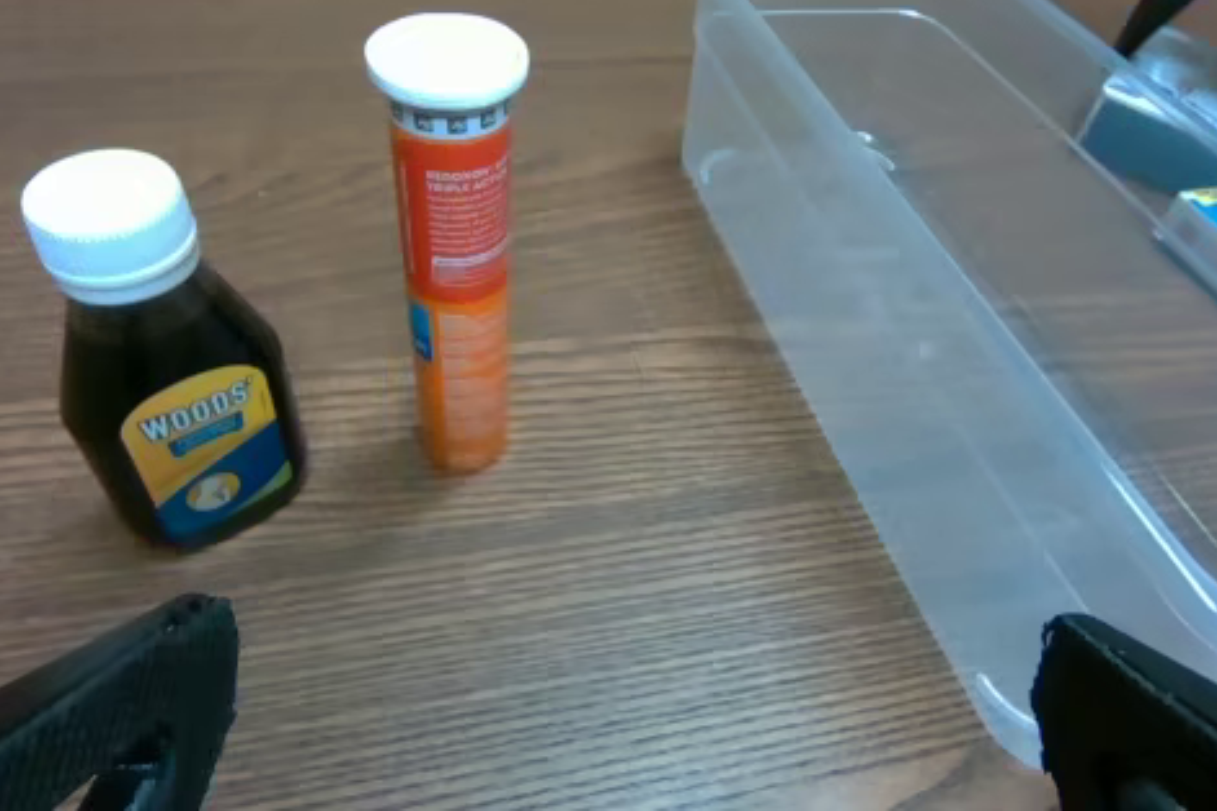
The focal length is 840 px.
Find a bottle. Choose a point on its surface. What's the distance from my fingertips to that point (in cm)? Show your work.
Where the fingertips would meet: at (625, 646), depth ~ 9.5 cm
Bottle: at (179, 409), depth ~ 19.9 cm
Forward = object depth - fingertip depth = 19.9 - 9.5 = 10.4 cm
Right of the fingertips ~ -10.7 cm
Down from the fingertips ~ -1.9 cm
Straight-line distance = sqrt(forward**2 + right**2 + down**2) = sqrt(10.4**2 + (-10.7)**2 + (-1.9)**2) = 15.0 cm
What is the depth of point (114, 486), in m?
0.212
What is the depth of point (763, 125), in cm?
29.6
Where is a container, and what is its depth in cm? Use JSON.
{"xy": [897, 251], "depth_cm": 23.0}
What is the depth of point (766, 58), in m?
0.278
